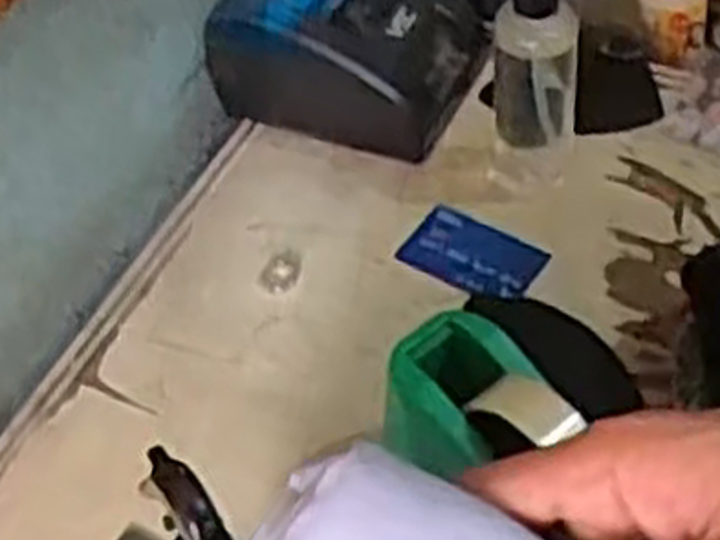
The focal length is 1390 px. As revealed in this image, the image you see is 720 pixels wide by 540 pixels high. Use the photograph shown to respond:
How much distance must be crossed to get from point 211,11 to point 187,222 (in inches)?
5.56

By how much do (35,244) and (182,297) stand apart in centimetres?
9.0

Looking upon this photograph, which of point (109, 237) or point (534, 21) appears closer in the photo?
point (534, 21)

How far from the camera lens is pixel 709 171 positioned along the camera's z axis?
87.2 cm

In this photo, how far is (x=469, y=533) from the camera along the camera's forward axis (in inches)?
12.88

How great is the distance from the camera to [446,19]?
910 mm

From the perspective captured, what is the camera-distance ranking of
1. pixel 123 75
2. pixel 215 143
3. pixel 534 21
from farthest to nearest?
1. pixel 215 143
2. pixel 123 75
3. pixel 534 21

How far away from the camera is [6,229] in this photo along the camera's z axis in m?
0.787

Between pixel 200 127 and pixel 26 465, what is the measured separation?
280 mm

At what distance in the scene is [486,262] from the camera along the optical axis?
2.742 feet

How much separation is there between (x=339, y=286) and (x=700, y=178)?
0.241 meters

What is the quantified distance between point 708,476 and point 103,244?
62.5 cm

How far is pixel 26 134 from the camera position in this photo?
0.787 metres

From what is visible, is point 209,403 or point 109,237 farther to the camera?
point 109,237

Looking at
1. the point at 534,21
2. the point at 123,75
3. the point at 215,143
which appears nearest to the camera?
the point at 534,21

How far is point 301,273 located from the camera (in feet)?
2.770

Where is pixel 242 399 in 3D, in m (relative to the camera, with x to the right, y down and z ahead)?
(-0.065, 0.073, 0.783)

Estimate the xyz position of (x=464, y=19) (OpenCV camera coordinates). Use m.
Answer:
(0.069, -0.166, 0.913)

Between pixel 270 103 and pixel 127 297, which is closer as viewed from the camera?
pixel 127 297

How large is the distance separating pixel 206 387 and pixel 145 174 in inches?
7.39

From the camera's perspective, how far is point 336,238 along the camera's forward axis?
86.8cm

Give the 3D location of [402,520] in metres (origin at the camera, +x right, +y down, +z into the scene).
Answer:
(0.010, 0.059, 0.324)

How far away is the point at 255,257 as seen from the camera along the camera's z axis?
866mm
